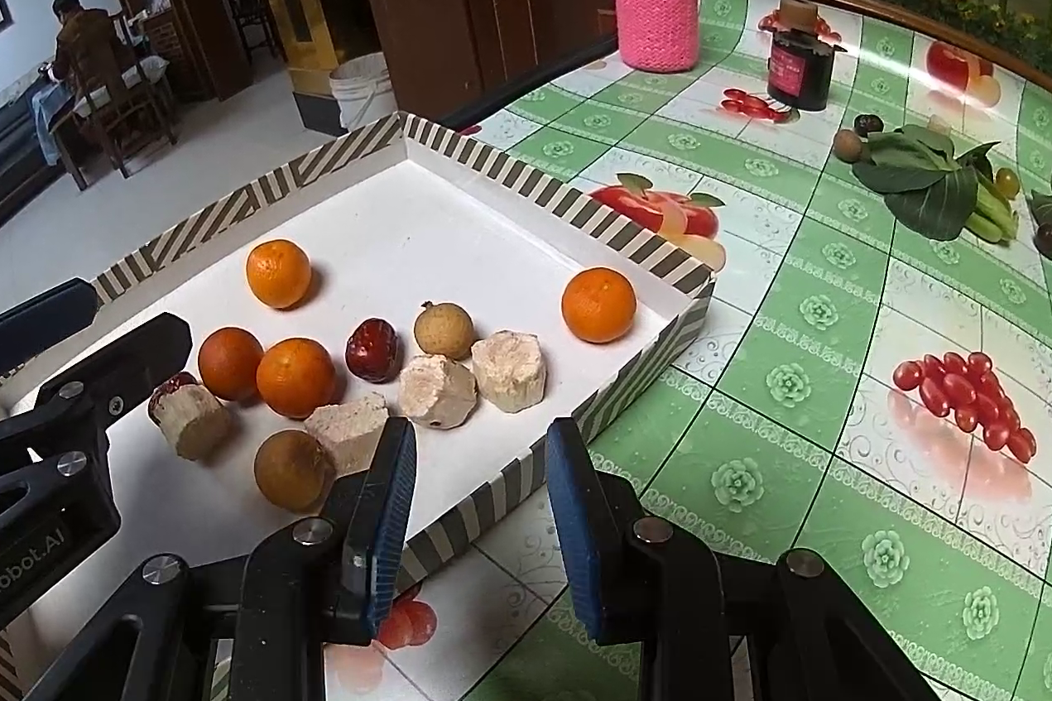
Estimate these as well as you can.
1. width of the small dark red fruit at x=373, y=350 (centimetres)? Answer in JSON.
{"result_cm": 2.2}
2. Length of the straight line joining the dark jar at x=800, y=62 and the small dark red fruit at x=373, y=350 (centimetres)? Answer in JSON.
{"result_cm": 39.0}
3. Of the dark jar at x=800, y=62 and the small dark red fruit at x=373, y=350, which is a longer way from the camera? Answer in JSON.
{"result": "dark jar"}
